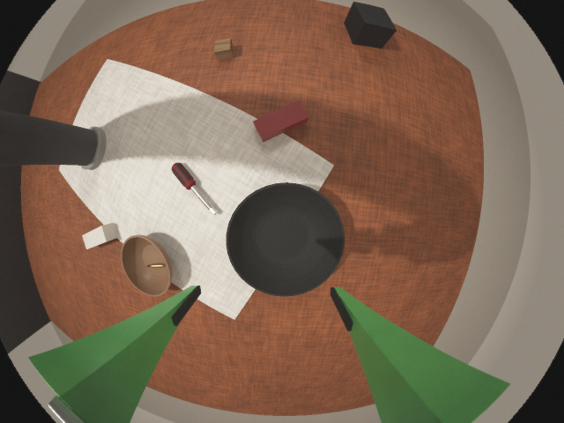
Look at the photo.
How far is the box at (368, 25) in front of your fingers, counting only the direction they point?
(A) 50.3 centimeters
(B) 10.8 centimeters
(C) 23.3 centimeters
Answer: (B)
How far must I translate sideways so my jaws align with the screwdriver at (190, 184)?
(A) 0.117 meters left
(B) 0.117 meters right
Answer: (A)
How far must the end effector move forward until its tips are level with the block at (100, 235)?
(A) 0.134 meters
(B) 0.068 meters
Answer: (A)
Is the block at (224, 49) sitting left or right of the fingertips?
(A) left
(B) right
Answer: (A)
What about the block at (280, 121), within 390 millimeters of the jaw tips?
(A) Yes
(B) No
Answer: (A)
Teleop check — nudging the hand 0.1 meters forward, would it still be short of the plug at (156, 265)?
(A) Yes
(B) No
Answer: (A)
